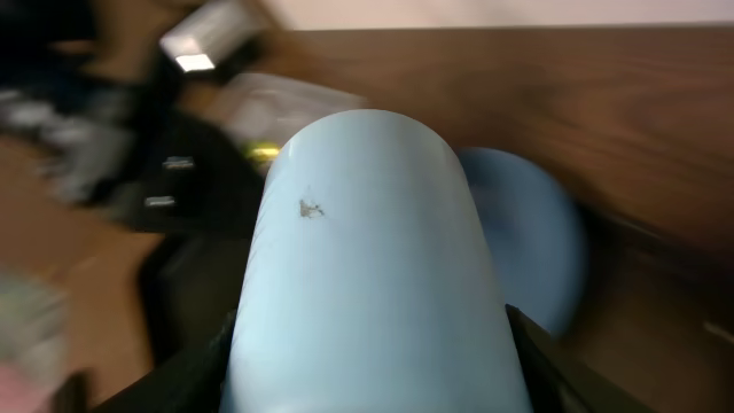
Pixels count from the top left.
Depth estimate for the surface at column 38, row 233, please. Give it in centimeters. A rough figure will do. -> Roughly 75 centimeters.
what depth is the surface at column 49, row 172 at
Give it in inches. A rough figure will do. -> Roughly 7 inches.
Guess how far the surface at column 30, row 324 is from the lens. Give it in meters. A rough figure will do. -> Roughly 0.82 meters.
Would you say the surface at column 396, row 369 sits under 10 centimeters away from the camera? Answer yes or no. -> Yes.
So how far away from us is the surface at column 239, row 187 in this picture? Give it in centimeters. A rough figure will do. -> Roughly 18 centimeters.
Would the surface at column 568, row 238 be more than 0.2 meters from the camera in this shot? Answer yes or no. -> Yes.
